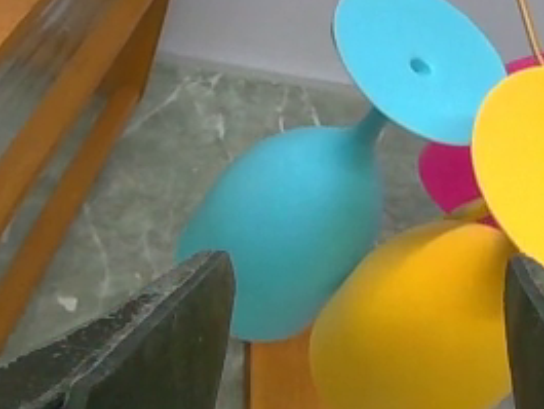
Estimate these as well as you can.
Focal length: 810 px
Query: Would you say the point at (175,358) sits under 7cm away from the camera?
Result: no
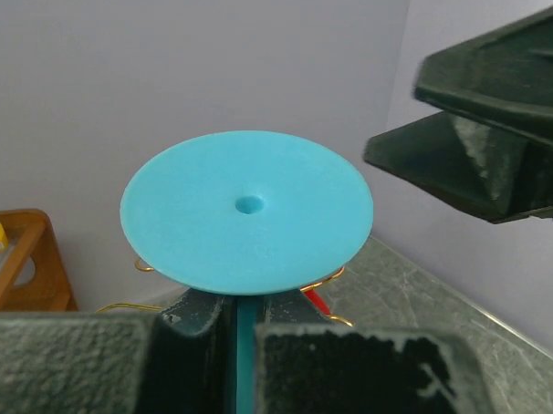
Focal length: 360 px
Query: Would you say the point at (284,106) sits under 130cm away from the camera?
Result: yes
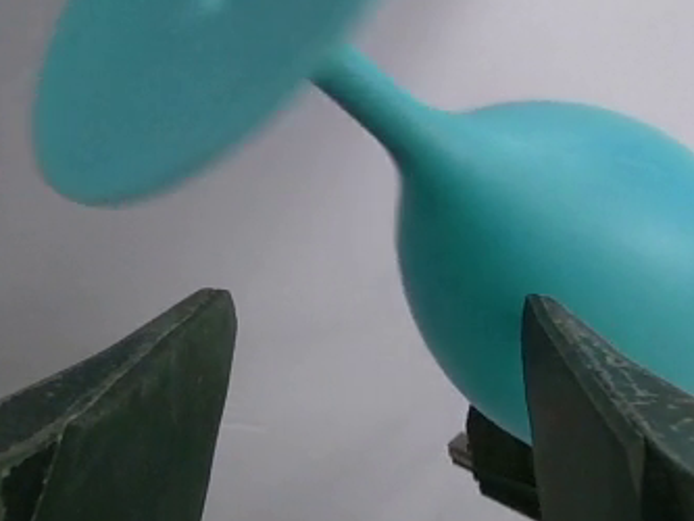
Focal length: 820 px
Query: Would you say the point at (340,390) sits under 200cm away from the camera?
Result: yes
